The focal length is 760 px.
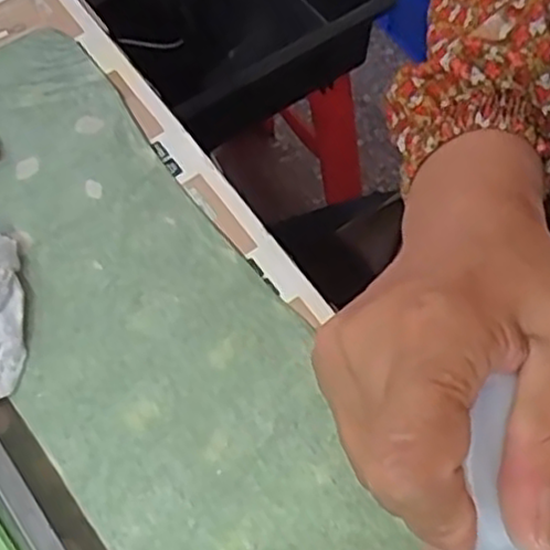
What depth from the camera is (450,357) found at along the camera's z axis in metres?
0.21

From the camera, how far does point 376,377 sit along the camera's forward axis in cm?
22.2

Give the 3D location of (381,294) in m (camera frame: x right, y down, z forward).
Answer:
(0.034, 0.006, 0.239)

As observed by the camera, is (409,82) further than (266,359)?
No

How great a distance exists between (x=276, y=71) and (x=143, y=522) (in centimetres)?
48.0

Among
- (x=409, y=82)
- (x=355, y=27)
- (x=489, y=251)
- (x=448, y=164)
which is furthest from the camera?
(x=355, y=27)

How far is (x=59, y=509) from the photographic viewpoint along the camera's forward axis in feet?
1.15

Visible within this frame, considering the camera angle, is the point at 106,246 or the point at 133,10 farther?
the point at 133,10

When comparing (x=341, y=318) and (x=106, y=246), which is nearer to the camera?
(x=341, y=318)

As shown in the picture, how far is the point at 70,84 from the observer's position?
0.47 meters

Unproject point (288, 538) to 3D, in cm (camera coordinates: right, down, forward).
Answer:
(0.6, 12.0, 34.3)

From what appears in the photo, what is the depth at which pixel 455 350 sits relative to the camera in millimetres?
207

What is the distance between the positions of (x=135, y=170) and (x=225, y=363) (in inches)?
5.13

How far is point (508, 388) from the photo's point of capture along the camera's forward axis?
227 mm

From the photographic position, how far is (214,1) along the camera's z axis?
821 millimetres

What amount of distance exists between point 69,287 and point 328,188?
2.120 feet

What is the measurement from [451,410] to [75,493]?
222mm

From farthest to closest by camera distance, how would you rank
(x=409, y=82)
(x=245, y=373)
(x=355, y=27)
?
(x=355, y=27) → (x=245, y=373) → (x=409, y=82)

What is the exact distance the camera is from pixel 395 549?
33.7 centimetres

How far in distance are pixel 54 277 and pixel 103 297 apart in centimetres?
3.0

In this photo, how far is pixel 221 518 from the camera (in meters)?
0.35

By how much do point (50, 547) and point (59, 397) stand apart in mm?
79

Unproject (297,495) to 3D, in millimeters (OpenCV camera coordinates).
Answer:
(11, 103, 351)
